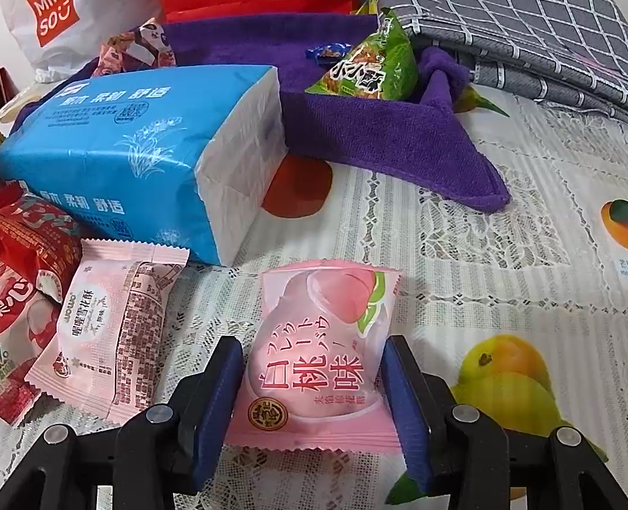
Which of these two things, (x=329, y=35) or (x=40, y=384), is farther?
(x=329, y=35)

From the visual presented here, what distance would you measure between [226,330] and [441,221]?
0.359 ft

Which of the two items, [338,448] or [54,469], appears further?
[338,448]

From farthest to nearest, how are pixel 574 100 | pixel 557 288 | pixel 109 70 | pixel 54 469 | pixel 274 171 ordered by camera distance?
1. pixel 109 70
2. pixel 574 100
3. pixel 274 171
4. pixel 557 288
5. pixel 54 469

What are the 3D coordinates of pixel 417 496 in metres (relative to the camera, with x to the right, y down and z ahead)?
(0.032, 0.074, 0.089)

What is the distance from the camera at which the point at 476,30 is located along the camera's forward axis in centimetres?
23.7

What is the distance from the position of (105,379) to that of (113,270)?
1.73 inches

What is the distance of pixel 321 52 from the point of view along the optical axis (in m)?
0.276

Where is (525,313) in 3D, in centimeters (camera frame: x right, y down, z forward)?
(8.8, 2.4, 13.0)

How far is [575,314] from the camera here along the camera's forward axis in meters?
0.127

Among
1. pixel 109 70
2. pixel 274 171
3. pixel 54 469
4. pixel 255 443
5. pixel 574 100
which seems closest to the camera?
pixel 54 469

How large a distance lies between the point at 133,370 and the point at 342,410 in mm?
72

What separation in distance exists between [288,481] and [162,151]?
118mm

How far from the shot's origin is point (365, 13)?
321mm

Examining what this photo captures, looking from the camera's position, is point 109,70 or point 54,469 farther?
point 109,70

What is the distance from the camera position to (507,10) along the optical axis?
28.1 cm

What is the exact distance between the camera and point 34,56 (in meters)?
0.339

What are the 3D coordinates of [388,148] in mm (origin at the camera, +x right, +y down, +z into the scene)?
(39, -55, 178)

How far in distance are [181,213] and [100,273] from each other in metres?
0.043

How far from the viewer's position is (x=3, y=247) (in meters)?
0.114

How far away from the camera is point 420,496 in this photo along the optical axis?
89 mm

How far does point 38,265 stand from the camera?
0.385 ft

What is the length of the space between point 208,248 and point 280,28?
290 millimetres
